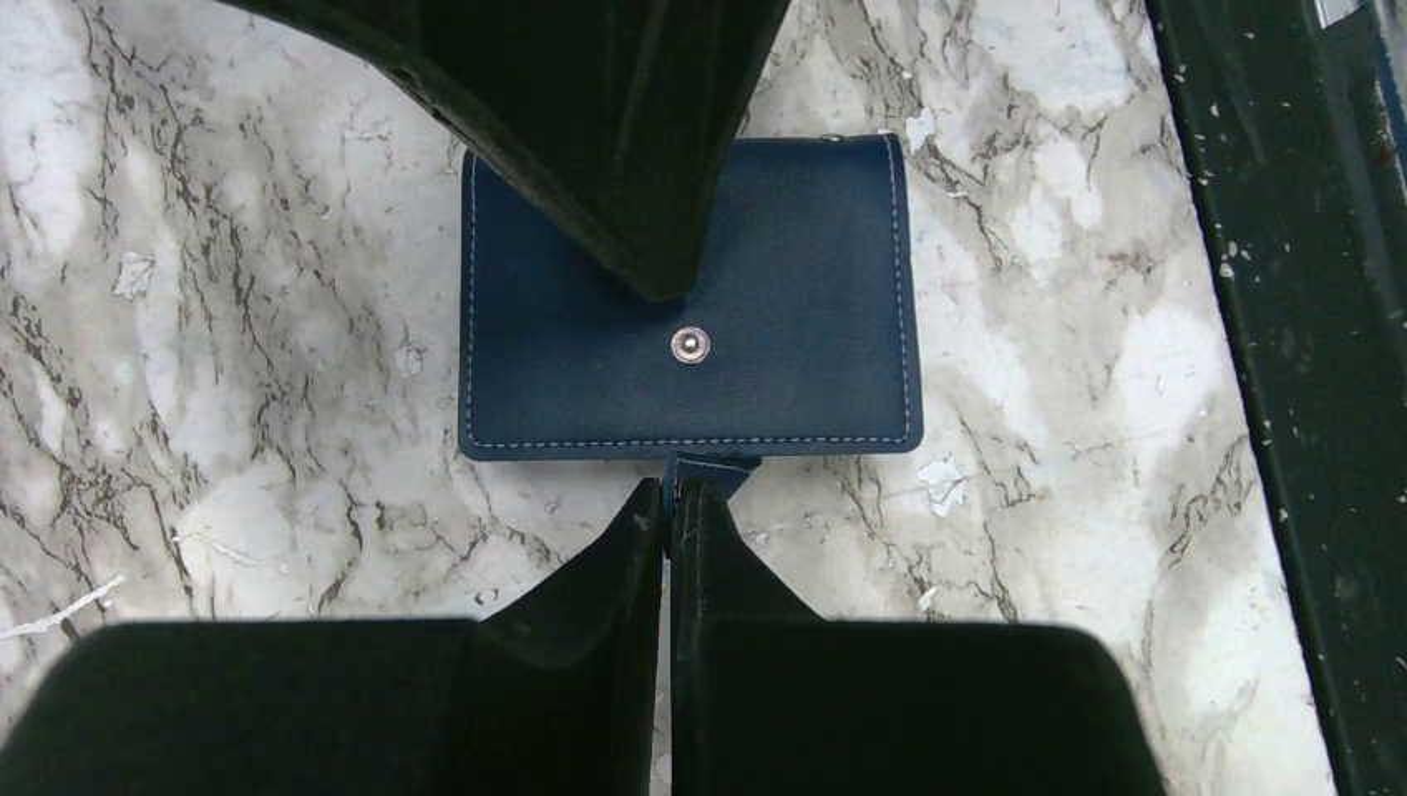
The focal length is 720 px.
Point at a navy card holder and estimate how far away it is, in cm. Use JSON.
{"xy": [759, 368], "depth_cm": 16.2}
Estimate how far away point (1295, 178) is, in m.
0.201
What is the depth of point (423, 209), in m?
0.179
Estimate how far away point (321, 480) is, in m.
0.173
